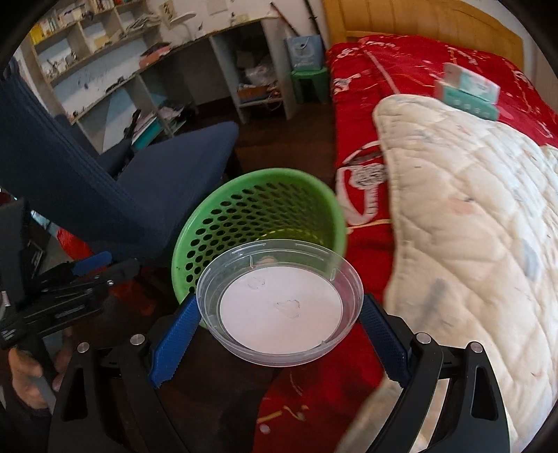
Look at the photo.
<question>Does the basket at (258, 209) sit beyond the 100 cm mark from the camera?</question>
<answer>nope</answer>
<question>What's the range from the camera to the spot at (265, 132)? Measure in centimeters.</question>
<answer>130.2</answer>
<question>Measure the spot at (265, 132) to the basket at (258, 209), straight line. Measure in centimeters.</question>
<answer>109.4</answer>
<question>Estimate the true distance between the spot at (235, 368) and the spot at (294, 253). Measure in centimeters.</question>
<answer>64.6</answer>
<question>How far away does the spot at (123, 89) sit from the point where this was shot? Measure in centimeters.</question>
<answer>113.2</answer>
